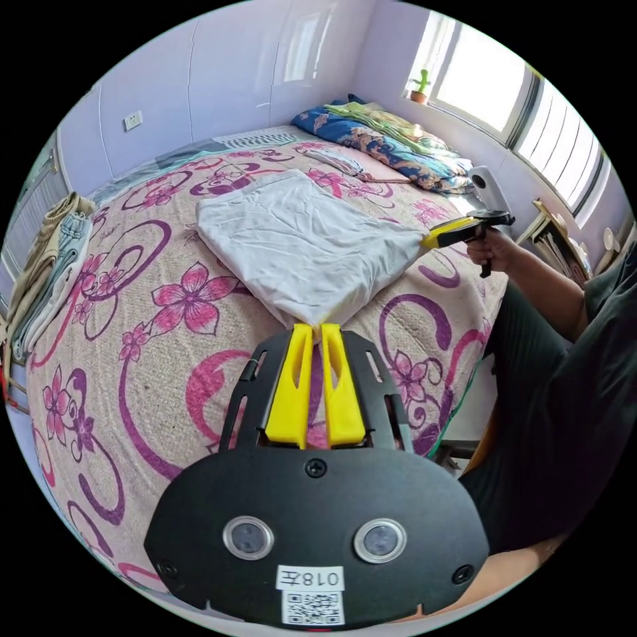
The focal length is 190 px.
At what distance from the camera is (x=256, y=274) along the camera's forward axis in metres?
0.230

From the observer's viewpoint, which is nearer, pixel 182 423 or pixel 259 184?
pixel 182 423

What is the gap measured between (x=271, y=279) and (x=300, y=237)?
0.106 metres

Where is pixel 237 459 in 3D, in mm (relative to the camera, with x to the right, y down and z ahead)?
(-27, 43, 46)

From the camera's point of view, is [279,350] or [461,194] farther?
[461,194]

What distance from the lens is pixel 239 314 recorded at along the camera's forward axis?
0.751ft

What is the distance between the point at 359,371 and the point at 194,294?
0.256 metres

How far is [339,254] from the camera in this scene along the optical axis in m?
0.270

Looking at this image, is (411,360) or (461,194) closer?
(411,360)

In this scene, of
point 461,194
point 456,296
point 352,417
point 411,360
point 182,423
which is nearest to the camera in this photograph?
point 352,417

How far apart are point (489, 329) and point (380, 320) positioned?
0.324m

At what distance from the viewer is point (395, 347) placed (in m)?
0.233

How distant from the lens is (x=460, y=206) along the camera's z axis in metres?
0.690

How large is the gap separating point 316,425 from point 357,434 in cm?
13.1

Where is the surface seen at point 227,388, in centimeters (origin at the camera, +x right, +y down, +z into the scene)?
(-10.3, 6.9, 18.1)

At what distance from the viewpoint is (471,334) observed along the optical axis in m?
0.291

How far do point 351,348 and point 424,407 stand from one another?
0.605 feet

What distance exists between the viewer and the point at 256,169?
445 millimetres

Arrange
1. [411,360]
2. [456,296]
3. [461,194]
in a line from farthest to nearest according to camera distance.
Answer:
1. [461,194]
2. [456,296]
3. [411,360]

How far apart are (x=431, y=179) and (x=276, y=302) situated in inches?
35.55

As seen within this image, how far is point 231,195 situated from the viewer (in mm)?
312

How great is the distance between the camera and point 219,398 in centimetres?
17.3

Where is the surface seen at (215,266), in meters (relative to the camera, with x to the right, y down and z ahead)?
(-0.170, -0.093, 0.260)
